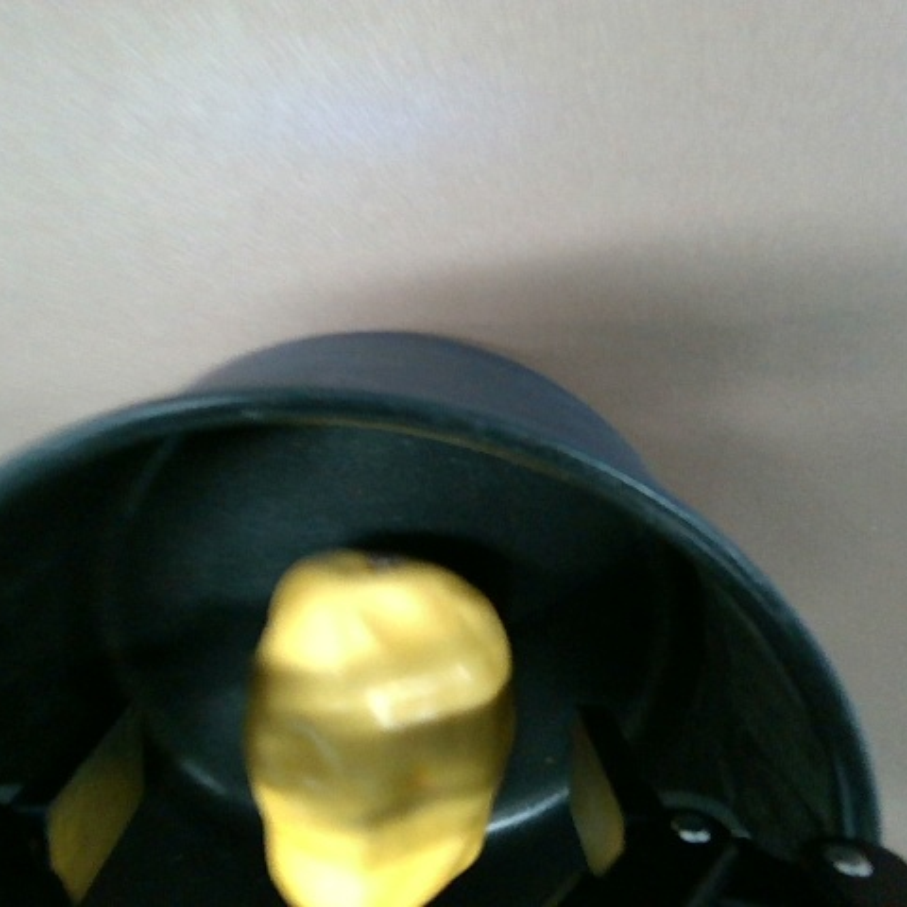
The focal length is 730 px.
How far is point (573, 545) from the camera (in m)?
0.185
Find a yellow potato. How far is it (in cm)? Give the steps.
Location: (378, 718)
Endpoints: (246, 729), (514, 729)
Size in pixels = 514 − 246 = 268 px
True size ≈ 5.9 cm
Distance = focal length × true size ÷ size in pixels = 730 × 5.9 ÷ 268 = 16.1 cm
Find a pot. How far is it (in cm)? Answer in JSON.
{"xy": [426, 405], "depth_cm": 10.0}
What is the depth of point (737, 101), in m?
0.154
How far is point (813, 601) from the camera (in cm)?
18.7
